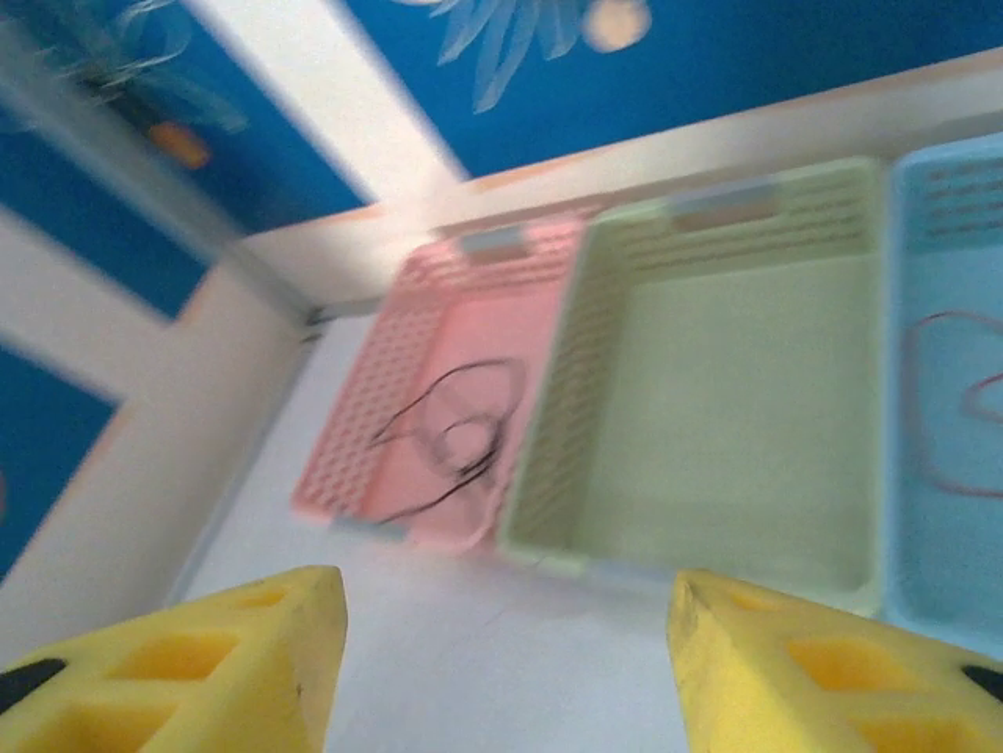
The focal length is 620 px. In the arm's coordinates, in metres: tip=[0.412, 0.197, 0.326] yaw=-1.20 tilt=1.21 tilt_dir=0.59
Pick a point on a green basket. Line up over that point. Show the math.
Green basket: at (549, 472)
Where the gripper would land: below the image
Offset right in the image ≈ -0.113 m
Offset up in the image ≈ 0.186 m
Image right, in the arm's axes = (cos(yaw), sin(yaw)) = (cos(-1.20), sin(-1.20)) = (0.362, -0.932)
Image up, in the arm's axes = (-sin(yaw), cos(yaw)) = (0.932, 0.362)
Move = offset right × image right + offset up × image up = -0.113 × (0.362, -0.932) + 0.186 × (0.932, 0.362) = (0.132, 0.173) m
Goal = tip + move = (0.412, 0.197) + (0.132, 0.173) = (0.544, 0.370) m
Length of the move = √(0.132² + 0.173²) = 0.218 m
Lined up before the move (within 0.02 m)? 0.218 ≥ 0.02, so no
